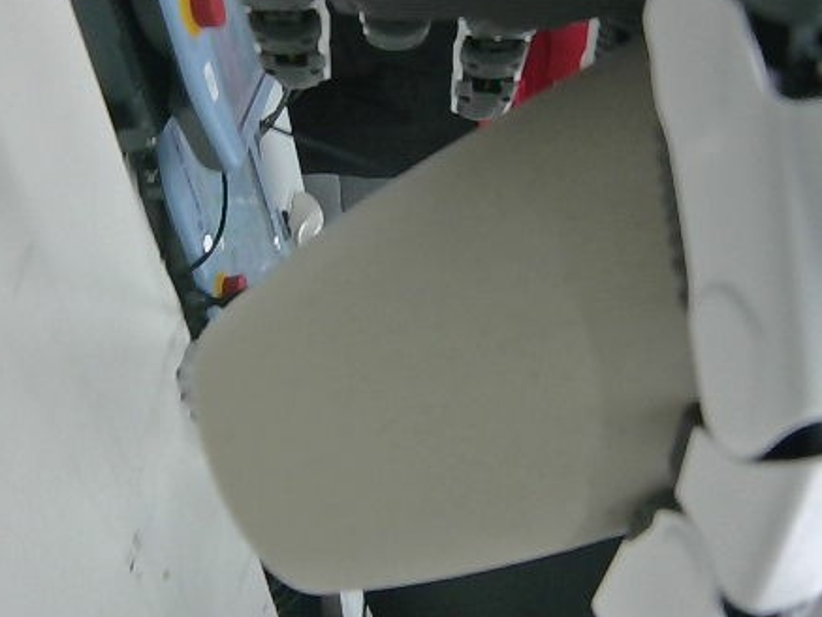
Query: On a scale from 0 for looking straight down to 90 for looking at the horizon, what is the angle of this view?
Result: Around 83°.
